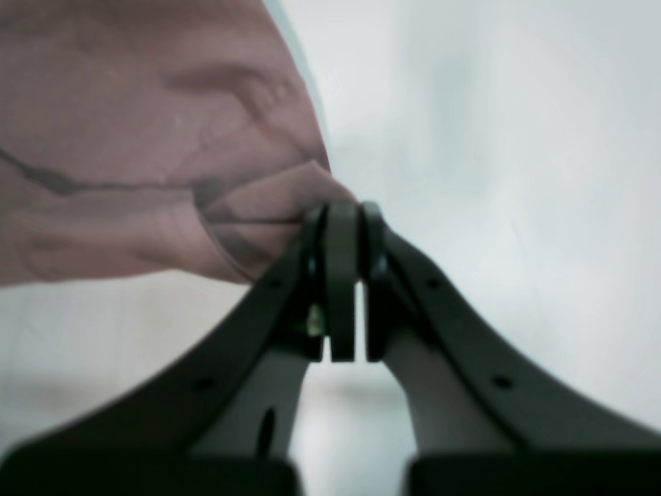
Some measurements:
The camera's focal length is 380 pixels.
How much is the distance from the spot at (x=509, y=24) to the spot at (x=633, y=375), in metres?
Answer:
0.207 m.
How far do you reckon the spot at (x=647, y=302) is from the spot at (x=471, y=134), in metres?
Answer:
0.134 m.
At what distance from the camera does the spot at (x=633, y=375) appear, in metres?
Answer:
0.193 m.
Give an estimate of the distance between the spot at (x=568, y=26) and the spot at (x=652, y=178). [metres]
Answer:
0.099 m.
